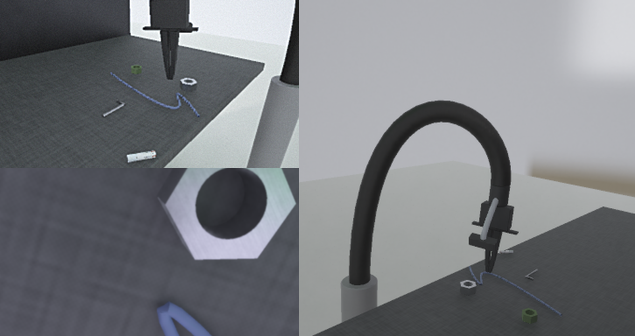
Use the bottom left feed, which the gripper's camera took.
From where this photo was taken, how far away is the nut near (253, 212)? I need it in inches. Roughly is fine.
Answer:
Maybe 5 inches.
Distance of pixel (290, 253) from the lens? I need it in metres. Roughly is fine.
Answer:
It's about 0.15 metres away.
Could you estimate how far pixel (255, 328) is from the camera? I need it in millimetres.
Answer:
Looks like 161 millimetres.
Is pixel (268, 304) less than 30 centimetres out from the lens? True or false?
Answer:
True.
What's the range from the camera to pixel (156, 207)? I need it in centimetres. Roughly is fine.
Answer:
Approximately 14 centimetres.
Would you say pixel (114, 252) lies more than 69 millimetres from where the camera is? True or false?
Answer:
True.
